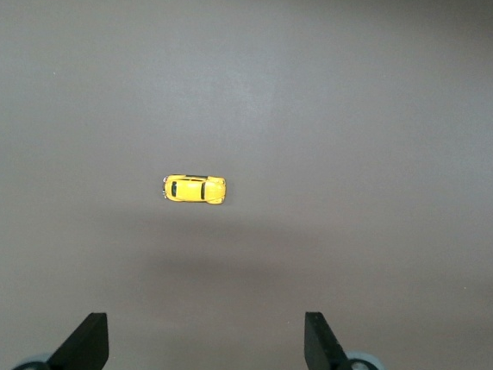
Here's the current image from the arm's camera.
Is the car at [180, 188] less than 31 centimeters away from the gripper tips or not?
no
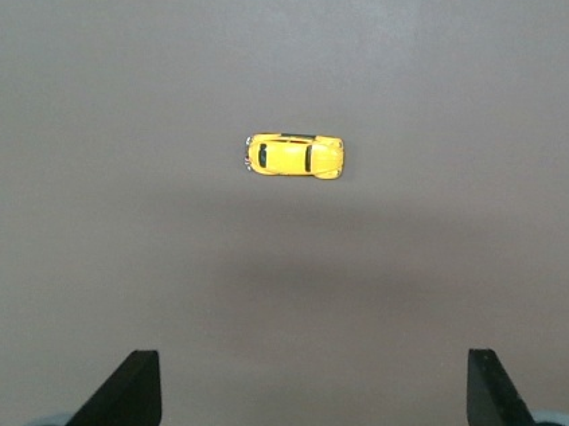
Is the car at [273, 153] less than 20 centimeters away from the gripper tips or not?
no
